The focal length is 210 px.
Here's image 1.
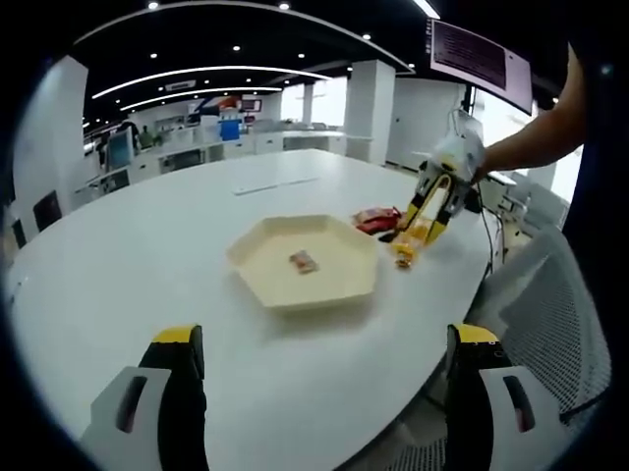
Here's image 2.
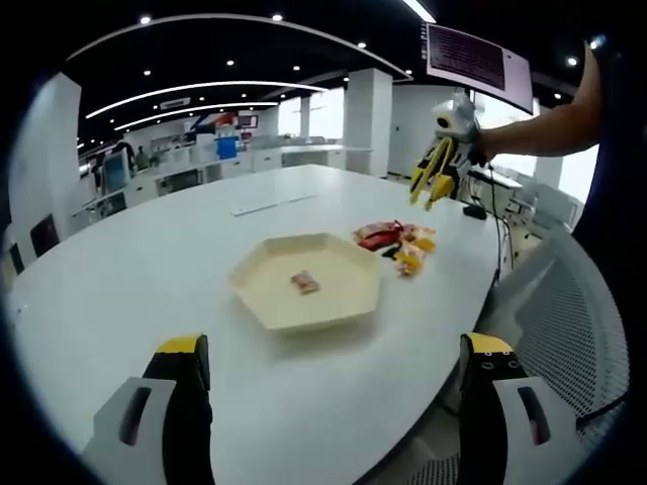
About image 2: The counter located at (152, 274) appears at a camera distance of 29.7 cm.
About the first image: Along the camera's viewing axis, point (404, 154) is 450.6 cm out.
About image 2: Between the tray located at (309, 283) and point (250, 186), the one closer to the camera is the tray located at (309, 283).
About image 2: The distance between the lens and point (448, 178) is 29.2 cm.
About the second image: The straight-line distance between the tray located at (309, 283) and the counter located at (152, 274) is 31.1 cm.
